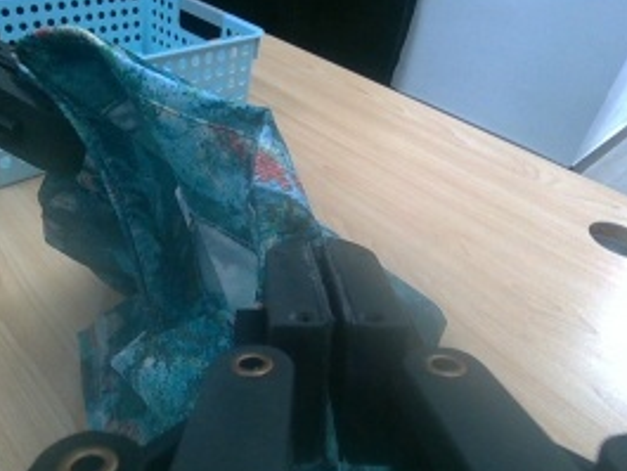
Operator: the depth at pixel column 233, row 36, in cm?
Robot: 53.3 cm.
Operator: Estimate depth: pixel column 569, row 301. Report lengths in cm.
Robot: 38.5 cm.
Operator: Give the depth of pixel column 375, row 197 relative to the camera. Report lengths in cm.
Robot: 45.6 cm.
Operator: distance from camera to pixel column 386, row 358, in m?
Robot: 0.079 m.
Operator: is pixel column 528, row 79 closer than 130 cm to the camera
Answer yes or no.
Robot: No.
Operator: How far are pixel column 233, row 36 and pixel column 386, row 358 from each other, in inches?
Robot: 20.3 in.
